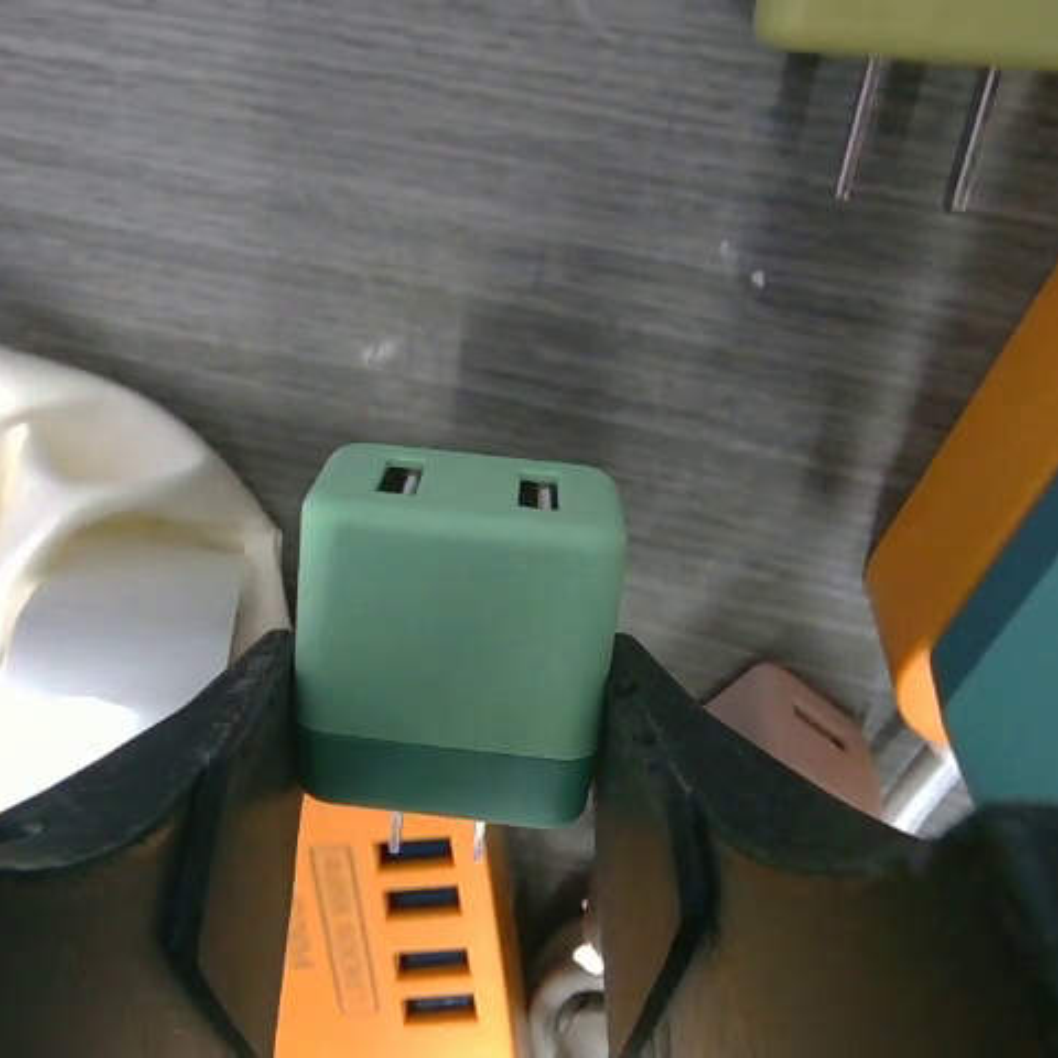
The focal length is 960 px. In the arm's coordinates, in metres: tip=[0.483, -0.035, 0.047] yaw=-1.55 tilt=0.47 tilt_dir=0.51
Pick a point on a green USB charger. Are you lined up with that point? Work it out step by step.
Green USB charger: pixel (459, 545)
Where the gripper would land: (440, 649)
Error right in the picture ≈ 0.009 m
Error up in the picture ≈ 0.032 m
Picture right, in the arm's axes = (cos(yaw), sin(yaw)) = (cos(-1.55), sin(-1.55)) = (0.021, -1.000)
Picture up, in the arm's axes = (-sin(yaw), cos(yaw)) = (1.000, 0.021)
Move = error right · picture right + error up · picture up = 0.009 · (0.021, -1.000) + 0.032 · (1.000, 0.021) = (0.032, -0.008) m
Target = tip + move = (0.483, -0.035) + (0.032, -0.008) = (0.515, -0.043) m
Distance to move = √(0.032² + (-0.008)²) = 0.033 m
Lined up (within 0.02 m)? 0.033 ≥ 0.02, so no
